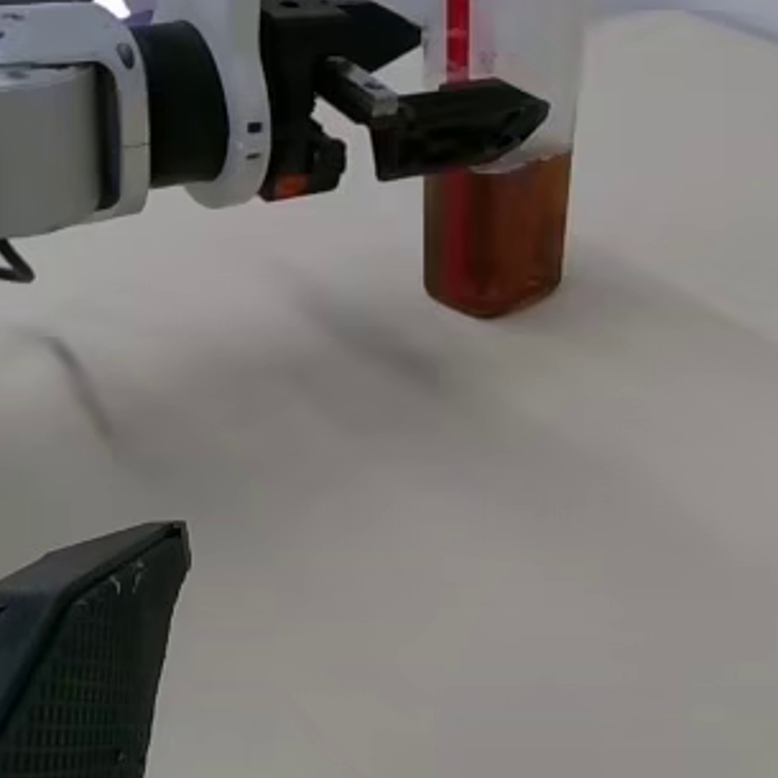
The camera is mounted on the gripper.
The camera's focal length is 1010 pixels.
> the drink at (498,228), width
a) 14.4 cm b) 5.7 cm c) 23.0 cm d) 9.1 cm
b)
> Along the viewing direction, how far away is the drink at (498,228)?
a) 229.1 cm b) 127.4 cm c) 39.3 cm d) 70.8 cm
c)
